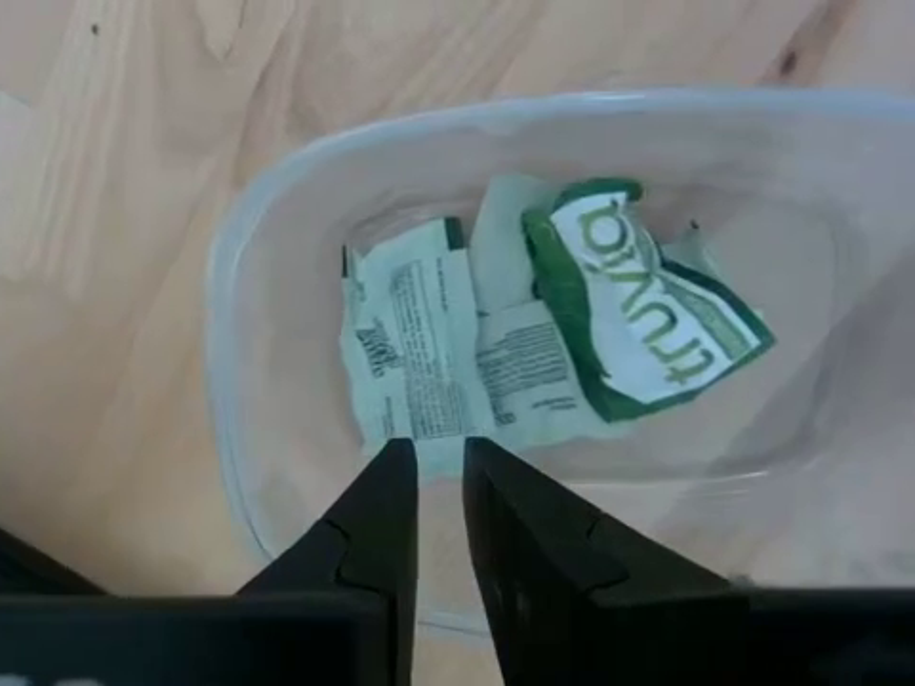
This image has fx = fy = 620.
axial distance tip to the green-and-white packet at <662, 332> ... 17 millimetres
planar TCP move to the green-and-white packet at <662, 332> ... right by 45 millimetres, up by 18 millimetres
